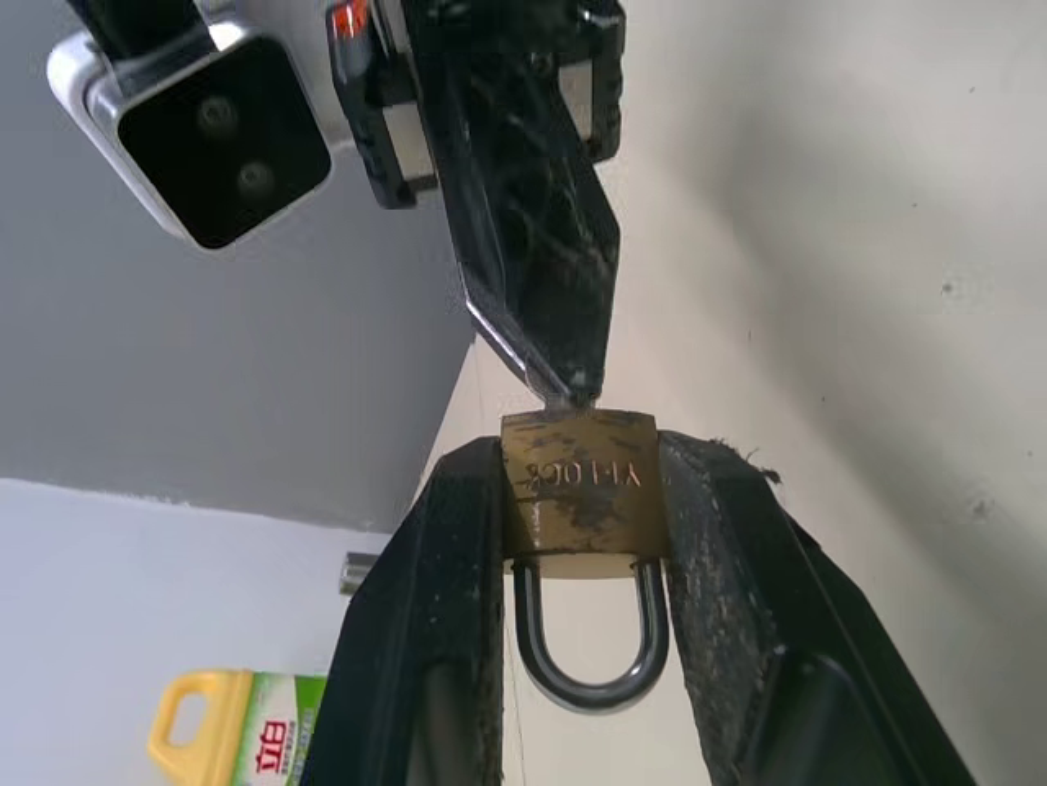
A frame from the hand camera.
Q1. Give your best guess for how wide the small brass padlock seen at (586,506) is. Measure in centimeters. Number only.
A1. 2.0

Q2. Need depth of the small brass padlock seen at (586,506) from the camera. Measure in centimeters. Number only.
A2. 8.9

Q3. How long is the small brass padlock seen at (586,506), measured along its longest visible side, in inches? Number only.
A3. 1.6

